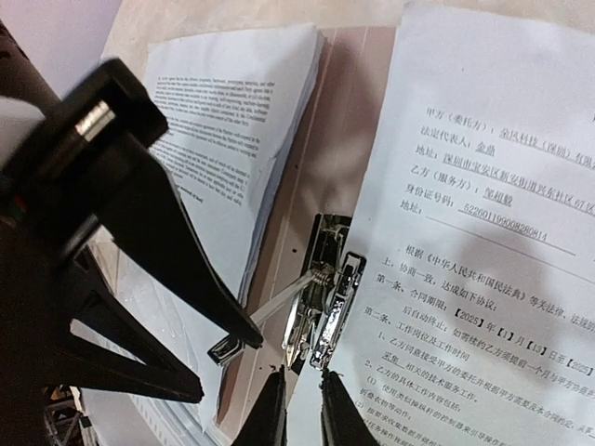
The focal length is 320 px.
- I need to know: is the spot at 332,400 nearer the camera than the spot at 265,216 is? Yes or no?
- yes
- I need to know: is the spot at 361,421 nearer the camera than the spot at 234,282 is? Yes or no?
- yes
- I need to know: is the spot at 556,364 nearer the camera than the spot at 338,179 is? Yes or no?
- yes
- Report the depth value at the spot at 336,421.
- about 65 mm
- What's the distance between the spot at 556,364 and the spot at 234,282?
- about 182 mm
